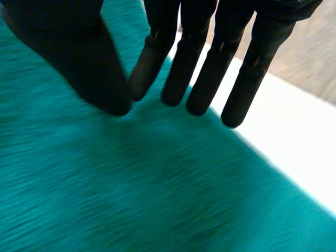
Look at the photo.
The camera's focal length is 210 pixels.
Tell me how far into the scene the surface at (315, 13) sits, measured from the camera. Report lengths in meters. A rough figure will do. I'd estimate 0.45 meters.
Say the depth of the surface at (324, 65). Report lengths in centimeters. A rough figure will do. Roughly 45 centimeters.
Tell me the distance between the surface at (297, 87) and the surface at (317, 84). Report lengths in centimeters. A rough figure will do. My estimate is 4 centimeters.
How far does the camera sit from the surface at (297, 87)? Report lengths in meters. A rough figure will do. Its depth is about 0.49 meters.
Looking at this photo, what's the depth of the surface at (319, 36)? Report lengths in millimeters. It's about 450 millimeters away.
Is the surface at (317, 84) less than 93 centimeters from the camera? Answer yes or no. yes
